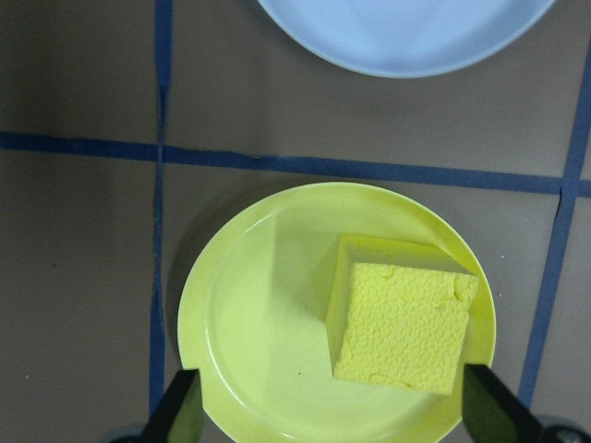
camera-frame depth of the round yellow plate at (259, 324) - 0.268 metres
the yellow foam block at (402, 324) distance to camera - 0.210 metres
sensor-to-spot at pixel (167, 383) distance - 0.285 metres
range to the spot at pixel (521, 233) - 0.256 metres
